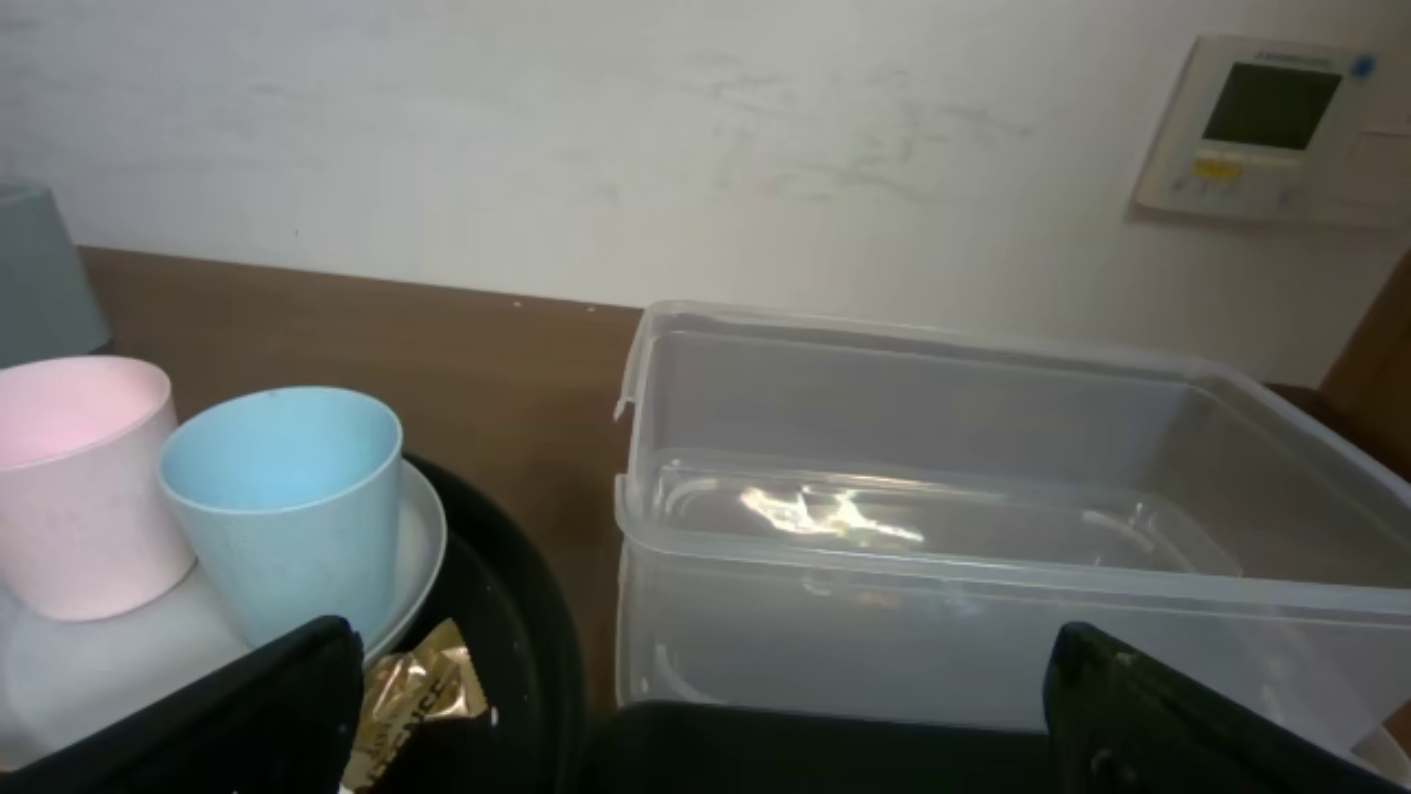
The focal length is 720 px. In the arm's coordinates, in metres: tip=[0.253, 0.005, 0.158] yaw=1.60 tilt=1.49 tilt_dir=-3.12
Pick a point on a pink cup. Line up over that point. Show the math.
Pink cup: pixel (95, 552)
Going straight down, the gripper lands: below the picture
Error right in the picture ≈ -0.208 m
Error up in the picture ≈ 0.129 m
Picture right, in the arm's axes = (cos(yaw), sin(yaw)) = (cos(1.60), sin(1.60)) = (-0.029, 1.000)
Picture up, in the arm's axes = (-sin(yaw), cos(yaw)) = (-1.000, -0.029)
Move = error right × picture right + error up × picture up = -0.208 × (-0.029, 1.000) + 0.129 × (-1.000, -0.029) = (-0.123, -0.212) m
Target = tip + move = (0.253, 0.005) + (-0.123, -0.212) = (0.130, -0.207) m
Length of the move = √((-0.123)² + (-0.212)²) = 0.245 m
Lined up already (within 0.02 m)? 0.245 ≥ 0.02, so no
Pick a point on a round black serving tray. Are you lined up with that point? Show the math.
Round black serving tray: pixel (501, 753)
Going straight down, the gripper lands: below the picture
Error right in the picture ≈ -0.054 m
Error up in the picture ≈ 0.094 m
Picture right, in the arm's axes = (cos(yaw), sin(yaw)) = (cos(1.60), sin(1.60)) = (-0.029, 1.000)
Picture up, in the arm's axes = (-sin(yaw), cos(yaw)) = (-1.000, -0.029)
Move = error right × picture right + error up × picture up = -0.054 × (-0.029, 1.000) + 0.094 × (-1.000, -0.029) = (-0.092, -0.057) m
Target = tip + move = (0.253, 0.005) + (-0.092, -0.057) = (0.161, -0.052) m
Length of the move = √((-0.092)² + (-0.057)²) = 0.108 m
Lined up (within 0.02 m)? 0.108 ≥ 0.02, so no
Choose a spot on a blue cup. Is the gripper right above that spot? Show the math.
Blue cup: pixel (281, 464)
Going straight down, the gripper lands: below the picture
Error right in the picture ≈ -0.159 m
Error up in the picture ≈ 0.169 m
Picture right, in the arm's axes = (cos(yaw), sin(yaw)) = (cos(1.60), sin(1.60)) = (-0.029, 1.000)
Picture up, in the arm's axes = (-sin(yaw), cos(yaw)) = (-1.000, -0.029)
Move = error right × picture right + error up × picture up = -0.159 × (-0.029, 1.000) + 0.169 × (-1.000, -0.029) = (-0.164, -0.164) m
Target = tip + move = (0.253, 0.005) + (-0.164, -0.164) = (0.089, -0.159) m
Length of the move = √((-0.164)² + (-0.164)²) = 0.232 m
Lined up (within 0.02 m)? 0.232 ≥ 0.02, so no
